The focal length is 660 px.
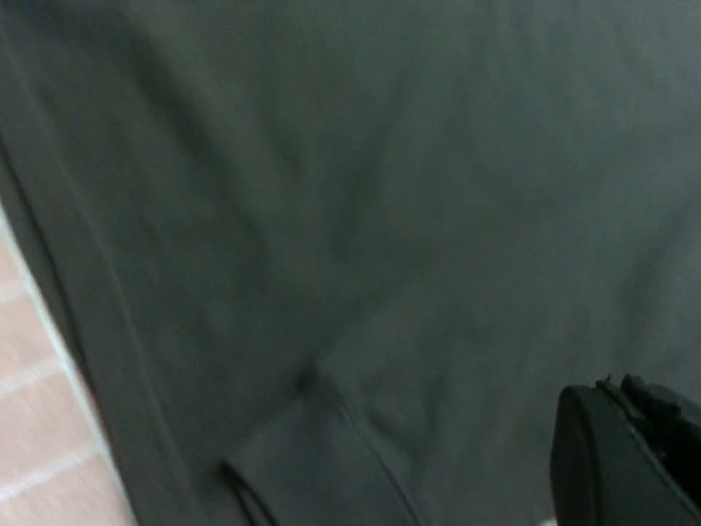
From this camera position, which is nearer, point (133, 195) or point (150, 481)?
point (150, 481)

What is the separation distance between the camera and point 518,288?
33.1cm

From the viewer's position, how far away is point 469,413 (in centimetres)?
30.0

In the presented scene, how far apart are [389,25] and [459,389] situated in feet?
0.713

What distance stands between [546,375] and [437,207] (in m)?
0.100

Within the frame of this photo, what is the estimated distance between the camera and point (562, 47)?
0.408 metres

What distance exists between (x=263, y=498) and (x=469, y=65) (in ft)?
0.868

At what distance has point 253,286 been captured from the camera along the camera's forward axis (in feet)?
1.008

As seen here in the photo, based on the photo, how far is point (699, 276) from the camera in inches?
13.99

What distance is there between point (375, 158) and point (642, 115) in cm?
17.3

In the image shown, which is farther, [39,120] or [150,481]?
[39,120]

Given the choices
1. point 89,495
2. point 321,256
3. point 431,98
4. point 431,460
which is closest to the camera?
point 89,495

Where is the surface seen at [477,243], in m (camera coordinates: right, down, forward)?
(0.066, -0.010, 0.338)

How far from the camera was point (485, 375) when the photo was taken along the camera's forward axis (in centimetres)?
30.9

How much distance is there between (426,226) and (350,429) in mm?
111

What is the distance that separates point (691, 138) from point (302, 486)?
1.006ft

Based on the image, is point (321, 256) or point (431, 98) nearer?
point (321, 256)

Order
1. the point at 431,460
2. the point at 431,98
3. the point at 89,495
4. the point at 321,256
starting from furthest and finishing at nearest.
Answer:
1. the point at 431,98
2. the point at 321,256
3. the point at 431,460
4. the point at 89,495

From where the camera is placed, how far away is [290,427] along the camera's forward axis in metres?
0.284

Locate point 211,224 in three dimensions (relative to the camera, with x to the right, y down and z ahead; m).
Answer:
(-0.066, -0.018, 0.316)

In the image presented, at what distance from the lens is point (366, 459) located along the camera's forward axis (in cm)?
28.3

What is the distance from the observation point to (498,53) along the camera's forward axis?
39.6cm

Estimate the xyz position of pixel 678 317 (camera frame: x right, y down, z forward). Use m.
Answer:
(0.172, 0.029, 0.343)
